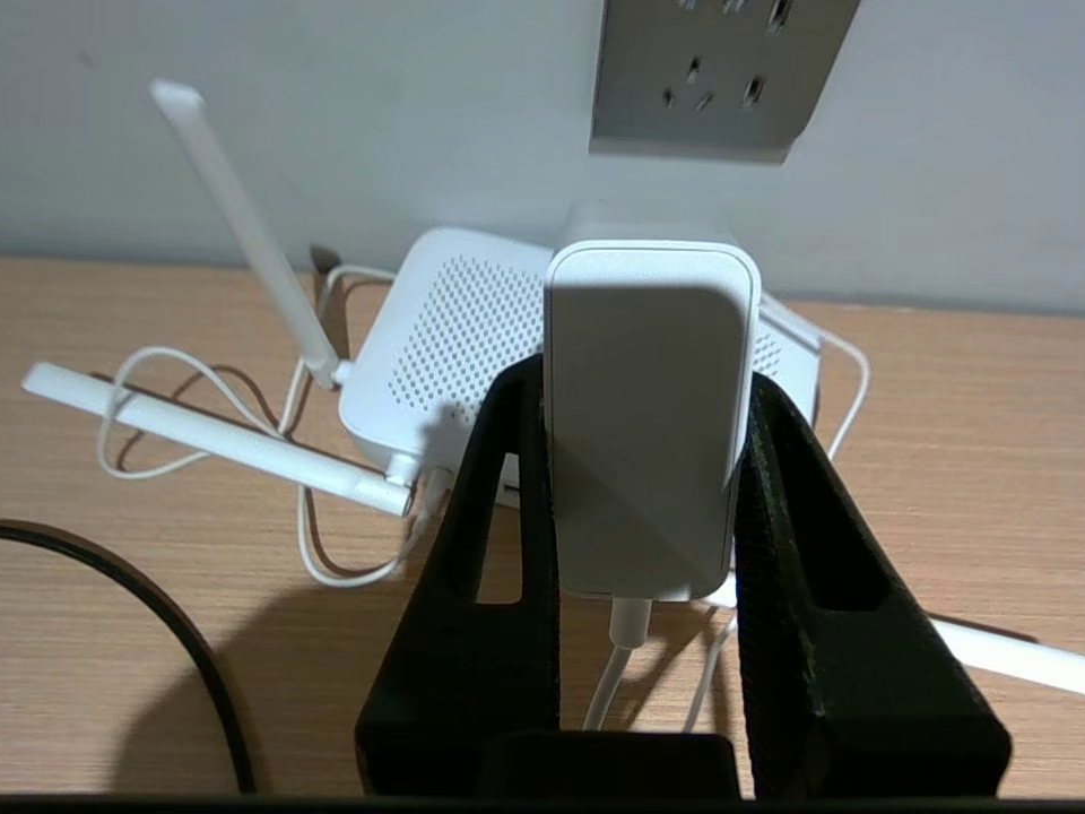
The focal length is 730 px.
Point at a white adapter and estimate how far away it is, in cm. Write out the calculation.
Pixel: (644, 431)
Edges: (544, 416), (745, 422)
Size in the image = √((745 - 544)² + (422 - 416)²) = 201 px
Physical size ≈ 2.9 cm
Distance = focal length × physical size / size in the image = 730 × 2.9 / 201 = 10.5 cm
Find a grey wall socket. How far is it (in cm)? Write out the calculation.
Pixel: (718, 80)
Edges: (595, 67), (826, 83)
Size in the image = √((826 - 595)² + (83 - 67)²) = 232 px
Physical size ≈ 9.1 cm
Distance = focal length × physical size / size in the image = 730 × 9.1 / 232 = 28.6 cm
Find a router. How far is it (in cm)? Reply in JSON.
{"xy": [448, 339], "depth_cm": 33.4}
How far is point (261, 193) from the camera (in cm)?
32.5
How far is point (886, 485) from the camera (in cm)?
35.1
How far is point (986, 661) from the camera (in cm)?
29.7
